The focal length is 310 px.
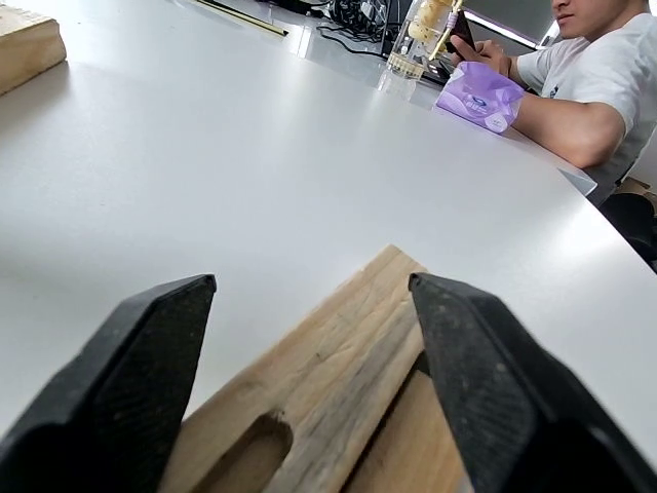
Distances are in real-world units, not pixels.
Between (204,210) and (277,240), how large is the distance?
45mm

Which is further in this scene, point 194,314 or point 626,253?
point 626,253

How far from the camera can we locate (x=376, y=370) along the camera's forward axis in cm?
10.5

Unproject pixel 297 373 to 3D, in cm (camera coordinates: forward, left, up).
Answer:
(9.6, 0.8, -3.3)

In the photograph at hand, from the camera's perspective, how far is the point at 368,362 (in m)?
0.106

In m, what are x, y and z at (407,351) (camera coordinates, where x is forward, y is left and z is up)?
(0.114, -0.031, -0.032)

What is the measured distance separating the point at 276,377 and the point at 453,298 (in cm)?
5.5

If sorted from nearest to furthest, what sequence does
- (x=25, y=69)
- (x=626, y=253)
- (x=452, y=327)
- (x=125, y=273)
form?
1. (x=452, y=327)
2. (x=125, y=273)
3. (x=25, y=69)
4. (x=626, y=253)

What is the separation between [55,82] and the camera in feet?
0.719

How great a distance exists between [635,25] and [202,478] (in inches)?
37.81

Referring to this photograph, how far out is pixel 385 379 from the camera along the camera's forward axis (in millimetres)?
104

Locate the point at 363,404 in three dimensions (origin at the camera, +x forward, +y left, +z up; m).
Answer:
(0.096, -0.013, -0.043)

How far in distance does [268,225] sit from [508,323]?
0.146 m

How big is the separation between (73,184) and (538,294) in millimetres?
299

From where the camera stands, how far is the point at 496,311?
0.216 feet

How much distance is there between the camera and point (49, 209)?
0.482ft

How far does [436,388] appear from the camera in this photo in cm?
8.1

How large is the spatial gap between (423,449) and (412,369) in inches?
0.98

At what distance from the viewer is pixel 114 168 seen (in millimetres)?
178

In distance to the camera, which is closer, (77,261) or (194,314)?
(194,314)

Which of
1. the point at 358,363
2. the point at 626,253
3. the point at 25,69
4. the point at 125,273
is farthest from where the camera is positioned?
the point at 626,253

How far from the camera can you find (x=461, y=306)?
0.071m

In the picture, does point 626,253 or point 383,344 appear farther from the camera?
point 626,253
